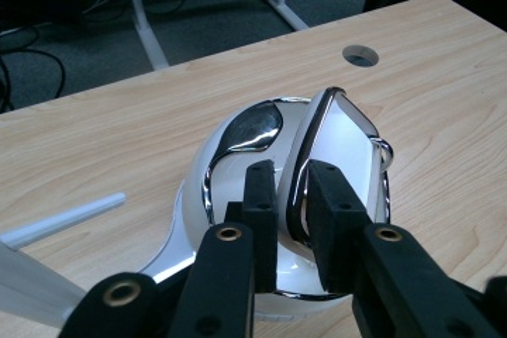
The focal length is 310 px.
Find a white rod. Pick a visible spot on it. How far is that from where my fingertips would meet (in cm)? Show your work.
Where the fingertips would meet: at (286, 189), depth ≈ 11.4 cm
White rod: at (61, 218), depth ≈ 12.3 cm
Ahead = object depth - fingertip depth = 12.3 - 11.4 = 0.9 cm
Right of the fingertips ≈ -9.1 cm
Down from the fingertips ≈ 1.3 cm
Total distance = √(ahead² + right² + down²) = √(0.9² + (-9.1)² + 1.3²) = 9.2 cm
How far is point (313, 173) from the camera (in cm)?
9.8
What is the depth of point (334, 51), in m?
0.411
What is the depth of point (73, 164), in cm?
28.7
